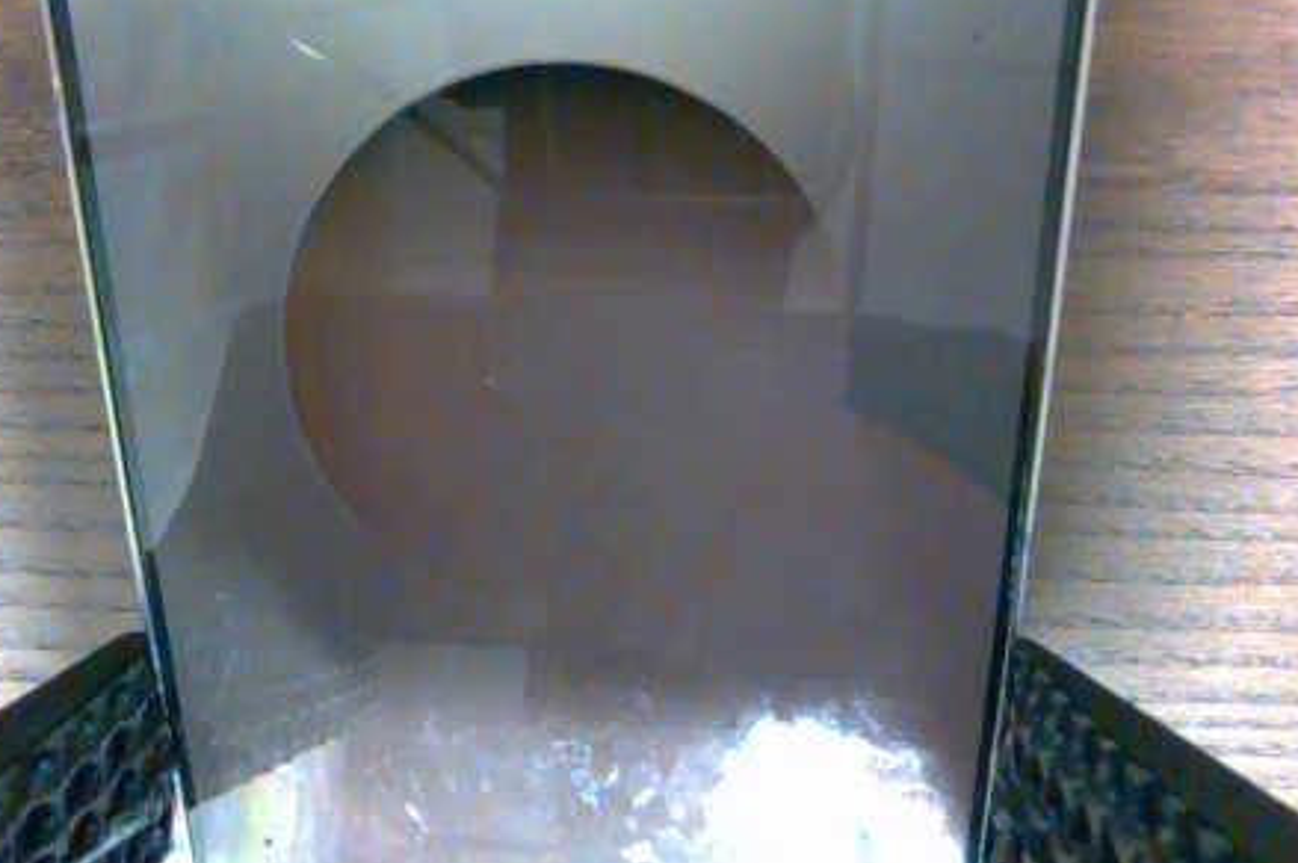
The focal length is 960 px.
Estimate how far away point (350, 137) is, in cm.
7.7
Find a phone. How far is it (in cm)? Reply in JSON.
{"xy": [575, 107], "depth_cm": 7.6}
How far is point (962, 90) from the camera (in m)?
0.08
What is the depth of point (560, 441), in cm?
8.4
